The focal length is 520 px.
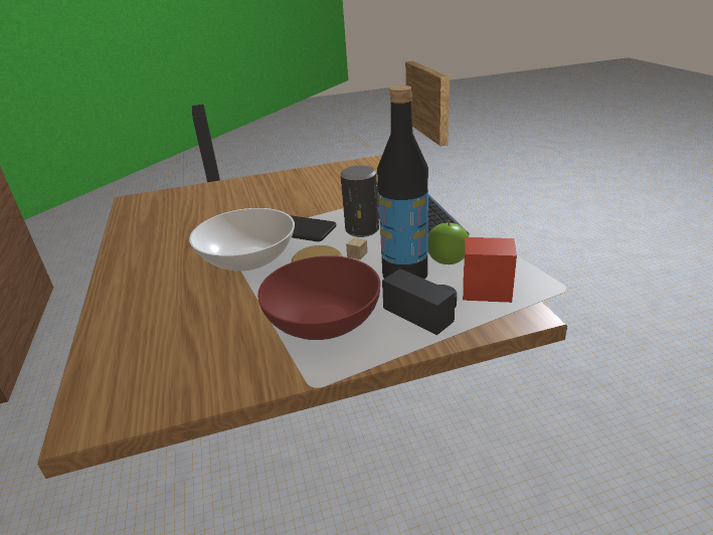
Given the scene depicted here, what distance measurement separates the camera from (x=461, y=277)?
84.8cm

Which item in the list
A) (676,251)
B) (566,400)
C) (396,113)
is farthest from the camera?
(676,251)

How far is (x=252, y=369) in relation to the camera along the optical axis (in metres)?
0.694

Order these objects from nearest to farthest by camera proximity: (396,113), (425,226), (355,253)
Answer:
(396,113)
(425,226)
(355,253)

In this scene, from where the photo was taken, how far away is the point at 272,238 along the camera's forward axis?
3.212 ft

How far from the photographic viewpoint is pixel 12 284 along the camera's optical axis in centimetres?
196.9

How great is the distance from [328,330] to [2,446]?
1450mm

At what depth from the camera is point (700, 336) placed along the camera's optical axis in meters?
1.784

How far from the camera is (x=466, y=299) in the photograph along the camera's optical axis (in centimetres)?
79.0

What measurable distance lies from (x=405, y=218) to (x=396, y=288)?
10.8cm

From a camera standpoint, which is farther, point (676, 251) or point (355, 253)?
point (676, 251)

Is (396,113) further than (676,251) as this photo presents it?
No

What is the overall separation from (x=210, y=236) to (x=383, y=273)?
334 mm

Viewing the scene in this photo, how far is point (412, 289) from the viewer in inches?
29.00

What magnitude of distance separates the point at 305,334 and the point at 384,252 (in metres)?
0.212

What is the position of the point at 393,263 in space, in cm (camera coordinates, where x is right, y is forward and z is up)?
(5.9, 82.3, 0.6)

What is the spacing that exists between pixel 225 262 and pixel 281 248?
0.093m

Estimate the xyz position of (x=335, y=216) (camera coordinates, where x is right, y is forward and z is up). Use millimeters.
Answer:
(-43, 1076, 105)

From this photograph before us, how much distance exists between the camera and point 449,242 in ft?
2.761

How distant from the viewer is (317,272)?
82.2cm

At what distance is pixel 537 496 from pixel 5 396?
1.673 m

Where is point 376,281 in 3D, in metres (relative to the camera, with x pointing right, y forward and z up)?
(0.029, 0.758, -0.020)
